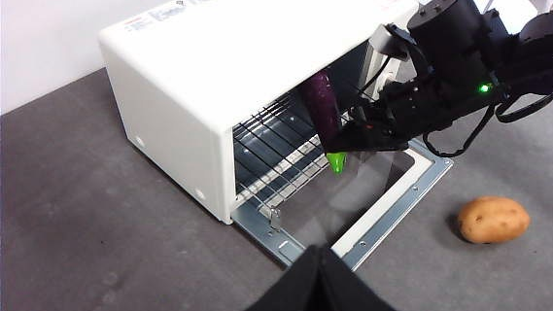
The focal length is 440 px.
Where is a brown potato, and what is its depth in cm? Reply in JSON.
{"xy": [495, 219], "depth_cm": 57.9}
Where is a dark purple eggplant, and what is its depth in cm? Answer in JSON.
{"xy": [321, 105], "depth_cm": 54.9}
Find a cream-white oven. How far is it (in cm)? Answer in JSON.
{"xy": [228, 64], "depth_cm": 47.4}
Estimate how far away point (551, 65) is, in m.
0.39
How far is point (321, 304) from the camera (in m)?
0.11
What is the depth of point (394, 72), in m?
0.68
